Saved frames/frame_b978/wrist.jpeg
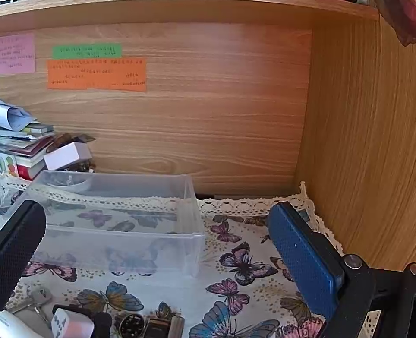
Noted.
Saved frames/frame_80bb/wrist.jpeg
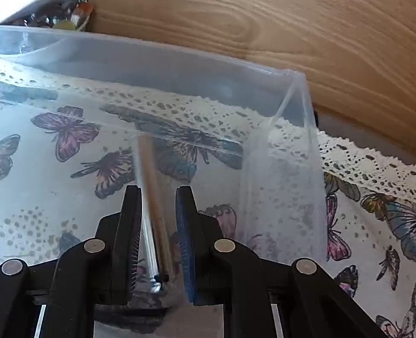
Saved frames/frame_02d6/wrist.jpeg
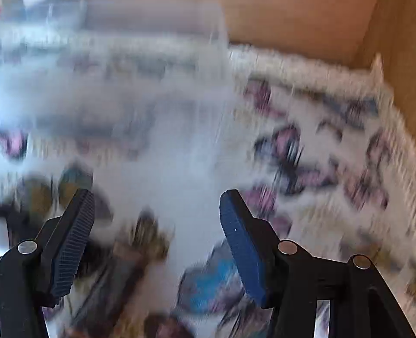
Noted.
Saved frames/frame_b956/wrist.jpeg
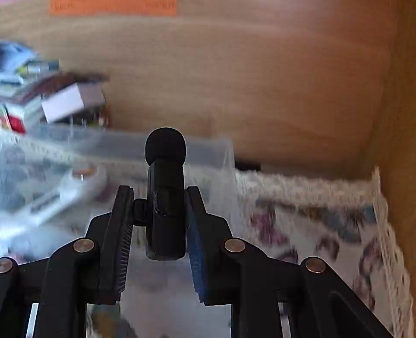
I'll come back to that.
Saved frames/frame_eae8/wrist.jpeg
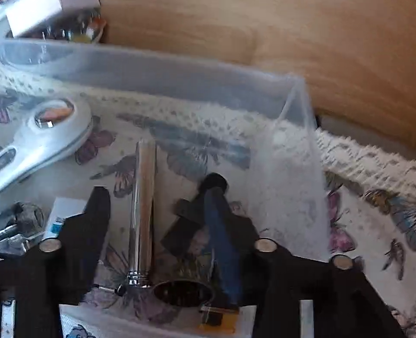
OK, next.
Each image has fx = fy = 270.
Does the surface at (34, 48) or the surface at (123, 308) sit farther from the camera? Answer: surface at (34, 48)
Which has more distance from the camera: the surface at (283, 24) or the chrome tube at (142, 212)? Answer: surface at (283, 24)
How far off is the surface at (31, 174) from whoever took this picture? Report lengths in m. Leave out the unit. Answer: 0.172
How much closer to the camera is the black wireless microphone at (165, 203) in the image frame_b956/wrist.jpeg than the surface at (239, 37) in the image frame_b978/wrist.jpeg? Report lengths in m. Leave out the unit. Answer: 0.330
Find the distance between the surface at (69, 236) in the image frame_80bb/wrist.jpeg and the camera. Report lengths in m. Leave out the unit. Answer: 0.146
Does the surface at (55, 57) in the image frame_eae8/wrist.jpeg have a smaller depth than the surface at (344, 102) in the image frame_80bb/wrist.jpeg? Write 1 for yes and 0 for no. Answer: 1
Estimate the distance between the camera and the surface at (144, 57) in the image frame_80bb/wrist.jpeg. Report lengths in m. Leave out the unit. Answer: 0.154
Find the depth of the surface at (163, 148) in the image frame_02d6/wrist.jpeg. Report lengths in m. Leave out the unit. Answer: 0.211
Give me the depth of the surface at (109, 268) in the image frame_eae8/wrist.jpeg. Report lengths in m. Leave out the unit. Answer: 0.152
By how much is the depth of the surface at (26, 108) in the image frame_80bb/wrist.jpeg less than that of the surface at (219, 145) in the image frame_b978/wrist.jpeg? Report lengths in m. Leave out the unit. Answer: 0.340
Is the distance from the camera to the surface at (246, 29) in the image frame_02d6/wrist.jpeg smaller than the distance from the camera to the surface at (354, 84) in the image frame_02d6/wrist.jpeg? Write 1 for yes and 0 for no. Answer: 0
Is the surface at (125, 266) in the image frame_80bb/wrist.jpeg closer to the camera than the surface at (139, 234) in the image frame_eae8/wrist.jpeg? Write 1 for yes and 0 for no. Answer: 1
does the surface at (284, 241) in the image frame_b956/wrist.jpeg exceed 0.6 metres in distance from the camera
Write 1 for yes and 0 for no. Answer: 0
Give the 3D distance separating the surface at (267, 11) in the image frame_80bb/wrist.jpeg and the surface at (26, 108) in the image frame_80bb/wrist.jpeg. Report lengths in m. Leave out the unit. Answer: 0.228
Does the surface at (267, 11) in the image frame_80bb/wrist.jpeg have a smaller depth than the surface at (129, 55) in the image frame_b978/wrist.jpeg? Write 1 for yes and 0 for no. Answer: 1
